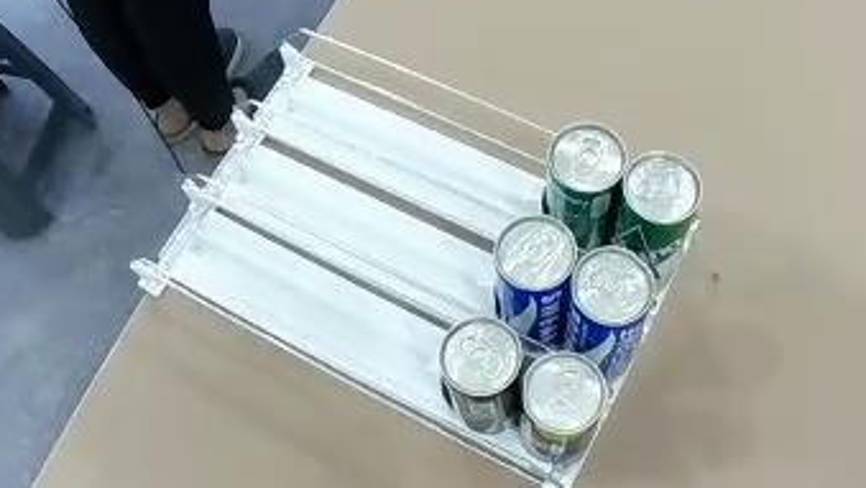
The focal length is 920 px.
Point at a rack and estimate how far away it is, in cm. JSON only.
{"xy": [343, 228], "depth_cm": 73.4}
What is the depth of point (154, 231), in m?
1.78
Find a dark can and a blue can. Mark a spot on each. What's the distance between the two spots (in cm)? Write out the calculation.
Dark can: at (616, 284), depth ≈ 55.7 cm
Blue can: at (535, 251), depth ≈ 56.7 cm
Gap in the image plane ≈ 5.4 cm
Depth gap = 56.7 − 55.7 = 1.0 cm
Total distance = √(gap in the image plane² + depth gap²) = √(5.4² + 1.0²) = 5.5 cm
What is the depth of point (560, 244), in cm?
56.8
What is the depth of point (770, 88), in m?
0.76
